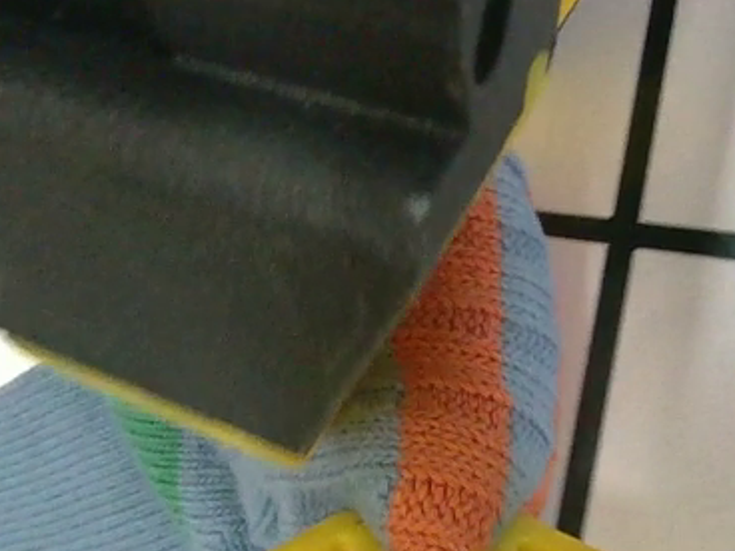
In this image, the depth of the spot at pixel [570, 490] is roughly 4 inches.
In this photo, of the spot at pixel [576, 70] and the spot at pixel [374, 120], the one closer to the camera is the spot at pixel [374, 120].
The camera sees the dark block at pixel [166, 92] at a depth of 2 inches.
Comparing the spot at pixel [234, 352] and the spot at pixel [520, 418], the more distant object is the spot at pixel [520, 418].
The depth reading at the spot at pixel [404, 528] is 3 inches.
